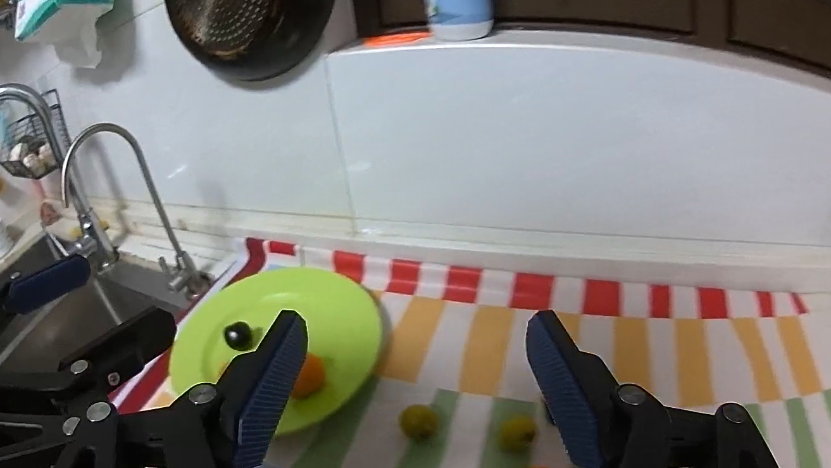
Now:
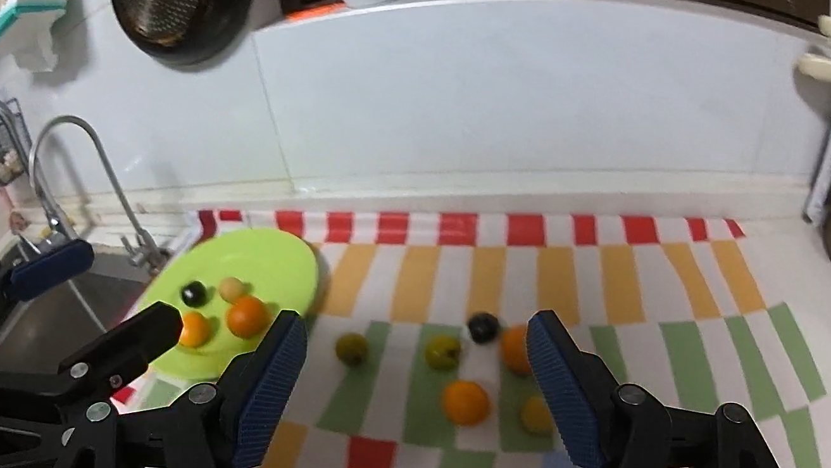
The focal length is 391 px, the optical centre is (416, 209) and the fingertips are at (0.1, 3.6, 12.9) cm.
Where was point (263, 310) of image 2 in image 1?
[319, 365]
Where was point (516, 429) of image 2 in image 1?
out of view
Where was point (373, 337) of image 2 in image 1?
[440, 408]
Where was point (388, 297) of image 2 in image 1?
[457, 364]
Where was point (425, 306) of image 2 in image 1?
[497, 377]
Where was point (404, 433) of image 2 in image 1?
out of view
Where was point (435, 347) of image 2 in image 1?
[511, 429]
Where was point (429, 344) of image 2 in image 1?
[503, 423]
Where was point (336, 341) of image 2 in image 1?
[400, 411]
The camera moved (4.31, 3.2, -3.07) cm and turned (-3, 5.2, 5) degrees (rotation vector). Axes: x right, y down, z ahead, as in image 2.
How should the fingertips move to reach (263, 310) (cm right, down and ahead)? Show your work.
Match in image 1: (319, 365)
Lens distortion: too large to triangulate
Depth ≈ 32.3 cm
Right of the camera ≈ -13.7 cm
Down from the camera ≈ 9.0 cm
Offset = (right, down, depth) - fingertips = (-13.7, 9.0, 32.3) - (0.1, 3.6, 12.9) = (-13.8, 5.4, 19.4) cm
Would the fingertips close on that exact spot? no
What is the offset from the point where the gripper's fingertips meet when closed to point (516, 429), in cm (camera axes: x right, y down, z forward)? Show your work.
Match in image 1: out of view, so can't triangulate
Depth ≈ 23.4 cm
Right of the camera ≈ 6.9 cm
Down from the camera ≈ 15.2 cm
Offset = (right, down, depth) - fingertips = (6.9, 15.2, 23.4) - (0.1, 3.6, 12.9) = (6.8, 11.6, 10.5) cm
Would the fingertips close on that exact spot? no
